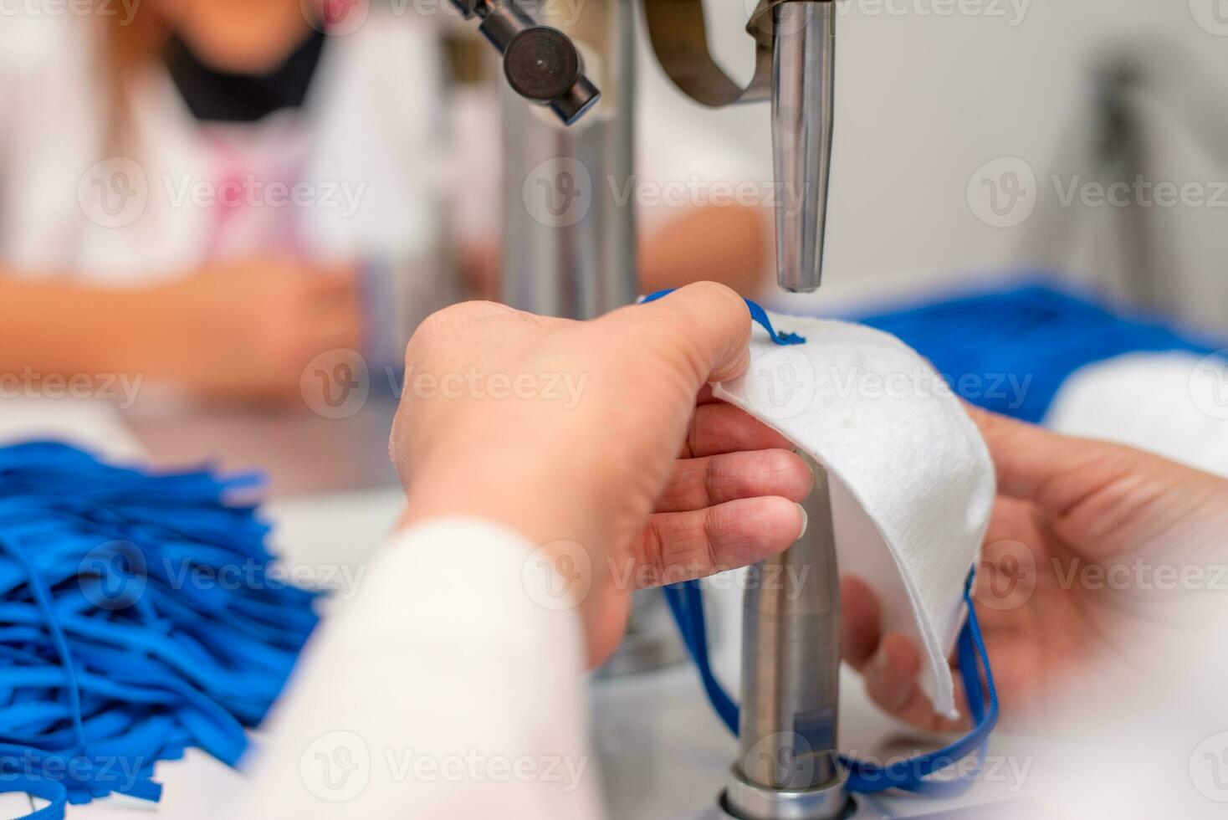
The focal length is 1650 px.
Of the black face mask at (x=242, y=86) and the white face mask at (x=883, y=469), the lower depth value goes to the white face mask.
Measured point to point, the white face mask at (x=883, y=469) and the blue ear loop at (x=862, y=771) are 10.9cm apart.
